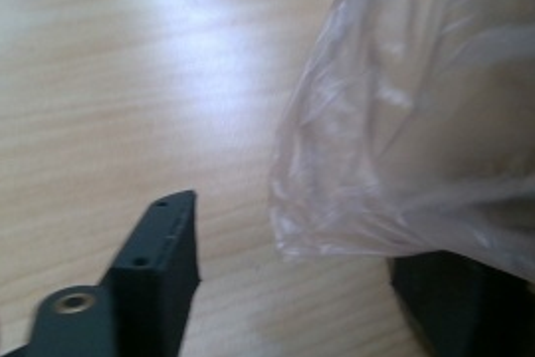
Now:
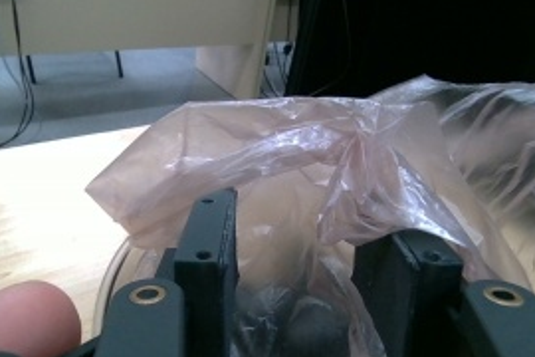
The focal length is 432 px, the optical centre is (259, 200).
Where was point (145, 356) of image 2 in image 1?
on the gripper
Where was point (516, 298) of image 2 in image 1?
on the gripper
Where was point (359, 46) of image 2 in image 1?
out of view
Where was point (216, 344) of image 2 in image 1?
on the gripper
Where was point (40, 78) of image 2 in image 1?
out of view
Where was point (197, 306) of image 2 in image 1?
on the gripper
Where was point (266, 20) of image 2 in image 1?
out of view
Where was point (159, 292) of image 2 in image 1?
on the gripper
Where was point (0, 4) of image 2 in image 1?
out of view
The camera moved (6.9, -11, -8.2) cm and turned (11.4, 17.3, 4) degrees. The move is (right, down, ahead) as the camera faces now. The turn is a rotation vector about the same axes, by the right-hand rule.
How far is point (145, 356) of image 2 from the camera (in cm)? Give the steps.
In image 1: it moves with the camera, so can't triangulate
Depth ≈ 5.5 cm
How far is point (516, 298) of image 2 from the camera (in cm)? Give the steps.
In image 1: it moves with the camera, so can't triangulate
Depth ≈ 6.7 cm
